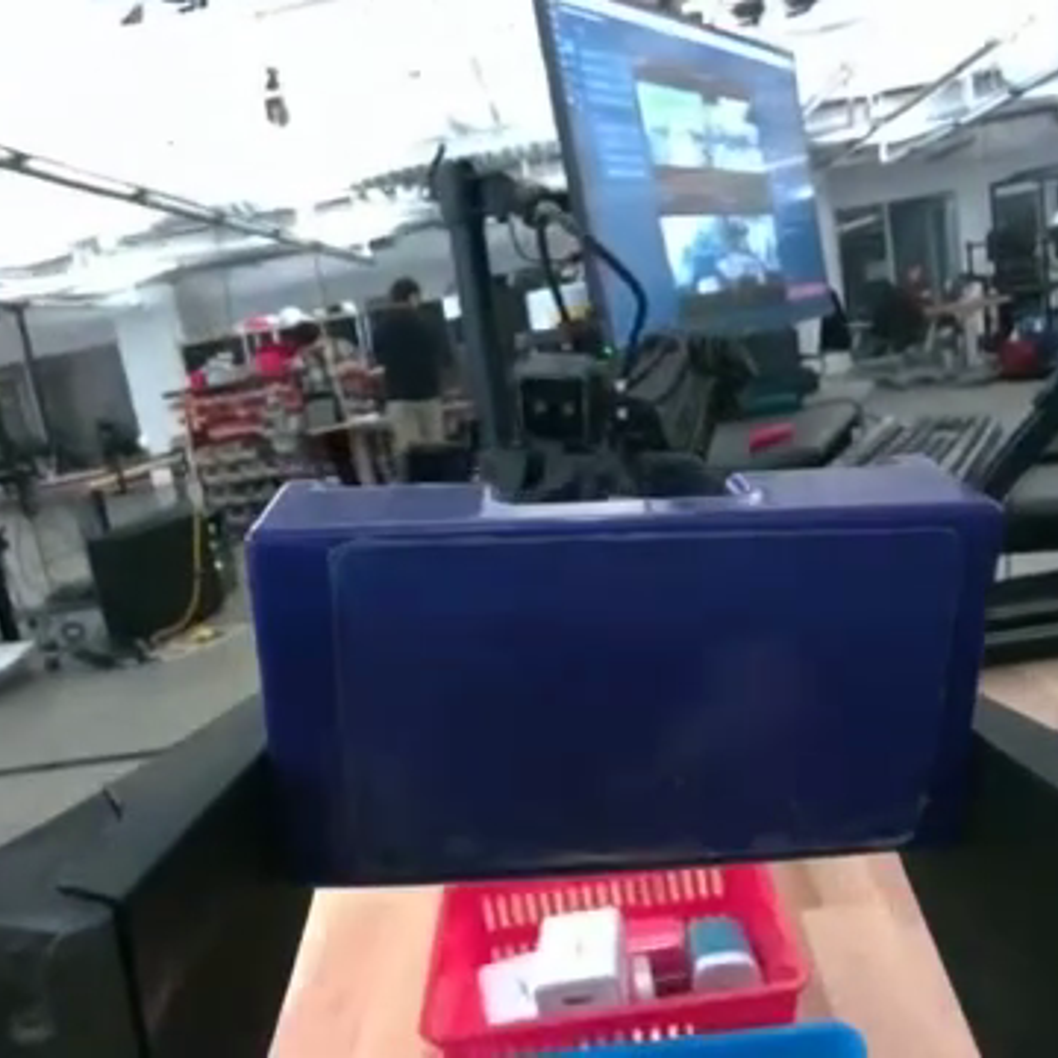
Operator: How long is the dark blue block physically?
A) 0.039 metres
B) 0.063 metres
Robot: B)
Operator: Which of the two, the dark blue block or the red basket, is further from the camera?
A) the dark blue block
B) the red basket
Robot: B)
